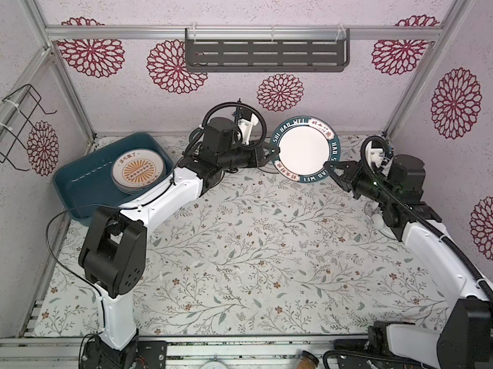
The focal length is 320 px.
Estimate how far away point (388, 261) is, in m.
0.915
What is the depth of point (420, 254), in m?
0.558
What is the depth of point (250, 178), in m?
1.108
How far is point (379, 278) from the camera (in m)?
0.883
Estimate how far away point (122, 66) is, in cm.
105.8
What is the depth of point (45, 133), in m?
0.994
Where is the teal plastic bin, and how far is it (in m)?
(109, 176), 1.052 m
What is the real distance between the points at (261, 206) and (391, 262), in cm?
41.3
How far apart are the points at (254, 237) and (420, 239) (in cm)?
49.4
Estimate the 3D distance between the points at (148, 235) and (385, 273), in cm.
71.0
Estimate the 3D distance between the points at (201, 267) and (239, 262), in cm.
11.2
